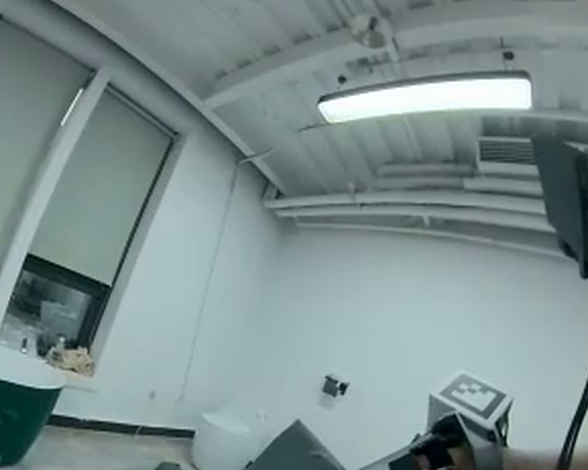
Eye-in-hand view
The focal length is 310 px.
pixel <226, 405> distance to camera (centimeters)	275
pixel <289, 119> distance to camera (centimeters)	268
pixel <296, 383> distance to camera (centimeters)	261
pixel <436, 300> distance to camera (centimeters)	254
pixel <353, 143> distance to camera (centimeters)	276
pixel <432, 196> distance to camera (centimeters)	246
